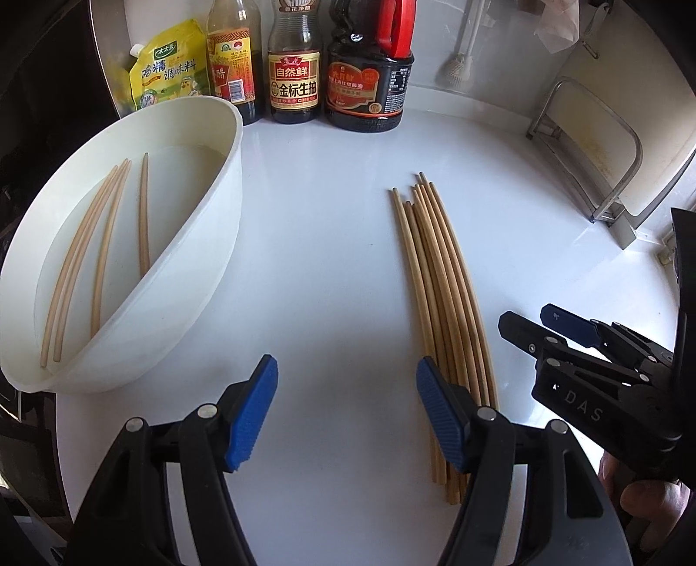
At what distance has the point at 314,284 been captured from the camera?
18.4 cm

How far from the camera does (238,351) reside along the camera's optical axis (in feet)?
0.517

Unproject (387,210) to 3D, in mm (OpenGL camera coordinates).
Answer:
(35, 70, -222)

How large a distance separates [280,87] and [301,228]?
193 millimetres

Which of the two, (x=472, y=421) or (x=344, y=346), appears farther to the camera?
(x=344, y=346)

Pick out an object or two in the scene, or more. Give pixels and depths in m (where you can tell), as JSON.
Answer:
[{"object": "white bowl", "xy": [218, 227], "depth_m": 0.129}, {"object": "metal rack", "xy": [609, 153]}, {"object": "yellow seasoning pouch", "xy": [167, 74]}]

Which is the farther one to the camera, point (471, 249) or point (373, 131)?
point (373, 131)

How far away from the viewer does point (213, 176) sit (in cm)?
19.6

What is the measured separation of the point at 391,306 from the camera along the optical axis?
0.181m

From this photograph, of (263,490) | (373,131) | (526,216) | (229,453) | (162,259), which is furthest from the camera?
(373,131)

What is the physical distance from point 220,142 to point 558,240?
0.377m

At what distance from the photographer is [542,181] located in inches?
11.42

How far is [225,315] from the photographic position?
0.550ft

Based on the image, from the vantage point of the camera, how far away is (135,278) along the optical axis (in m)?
0.149

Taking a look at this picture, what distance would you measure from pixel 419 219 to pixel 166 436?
0.734 feet

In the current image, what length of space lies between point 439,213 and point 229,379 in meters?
0.212

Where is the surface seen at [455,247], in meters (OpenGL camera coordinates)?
(0.089, 0.036, -0.206)

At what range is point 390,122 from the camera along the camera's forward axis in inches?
10.90
